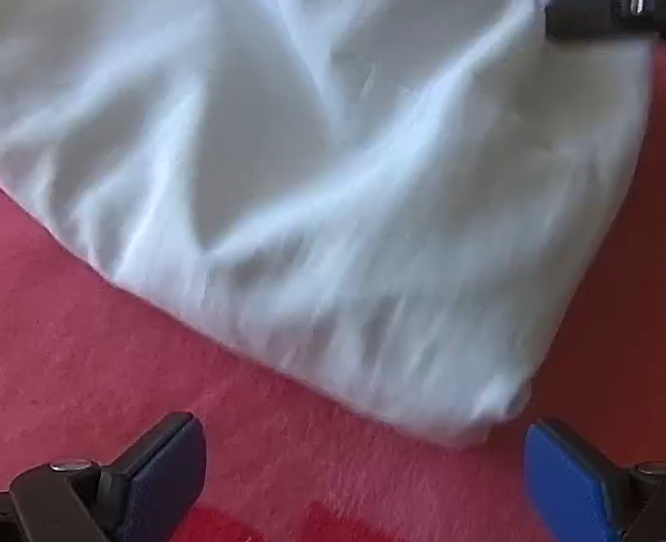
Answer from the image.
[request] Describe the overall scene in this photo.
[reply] A wrinkled piece of white fabric lies over a red, cloth-like surface. Two gripper fingers with blue pads reach in from the bottom corners, and part of a black object shows at the top right.
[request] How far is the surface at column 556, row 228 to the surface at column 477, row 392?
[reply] about 5.2 centimetres
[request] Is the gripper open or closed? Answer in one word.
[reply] Open
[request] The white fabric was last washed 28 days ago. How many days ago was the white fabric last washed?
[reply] 28 days ago
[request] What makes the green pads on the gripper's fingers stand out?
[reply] The pads are blue, not green.
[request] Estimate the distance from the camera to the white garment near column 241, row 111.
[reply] about 22.9 centimetres
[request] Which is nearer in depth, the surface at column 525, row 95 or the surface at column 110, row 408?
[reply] the surface at column 110, row 408
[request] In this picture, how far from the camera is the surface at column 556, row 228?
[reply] about 21.1 centimetres
